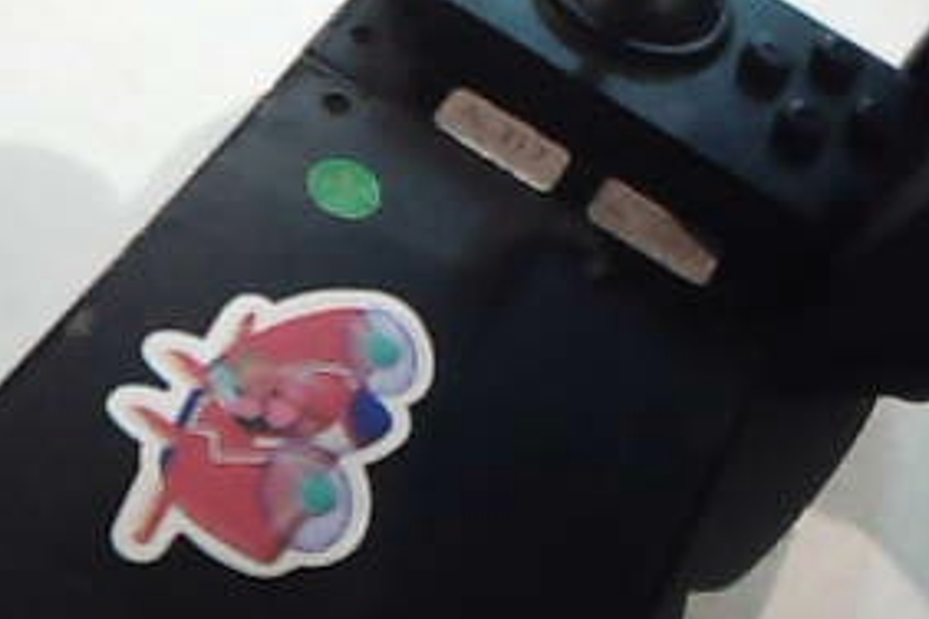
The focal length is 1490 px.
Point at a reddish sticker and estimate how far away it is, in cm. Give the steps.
Pixel: (268, 426)
Opposite edges: (134, 438), (410, 431)
Size in the image = √((410 - 134)² + (438 - 431)²) = 276 px
Actual size ≈ 3.3 cm
Distance = focal length × actual size / size in the image = 1490 × 3.3 / 276 = 17.8 cm
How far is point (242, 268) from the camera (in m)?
0.182
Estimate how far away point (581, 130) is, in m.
0.206
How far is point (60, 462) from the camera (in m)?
0.161
